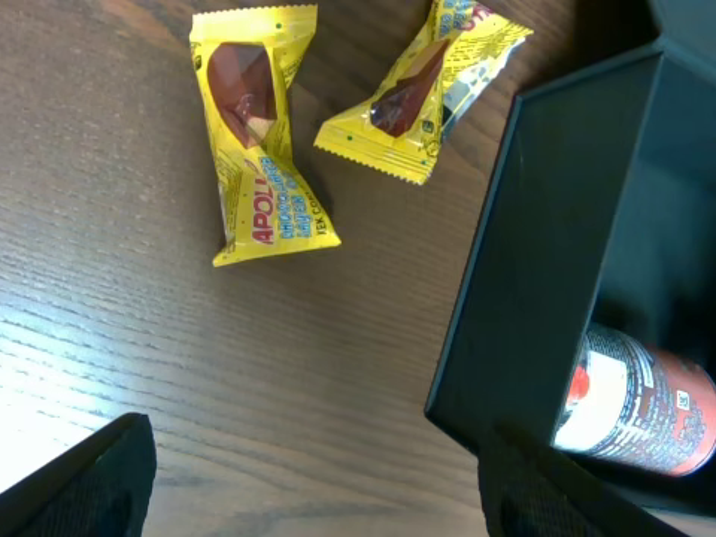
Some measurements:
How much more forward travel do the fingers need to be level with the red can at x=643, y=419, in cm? Looks like 9 centimetres.
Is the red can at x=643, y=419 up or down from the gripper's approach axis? Move down.
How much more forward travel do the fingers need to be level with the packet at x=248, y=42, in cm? Looks like 15 centimetres.
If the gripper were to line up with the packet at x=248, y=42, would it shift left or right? Should be left.
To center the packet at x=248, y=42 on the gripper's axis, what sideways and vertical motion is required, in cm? Shift 3 centimetres to the left and 7 centimetres up.
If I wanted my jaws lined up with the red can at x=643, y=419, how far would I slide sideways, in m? 0.15 metres to the right or so.
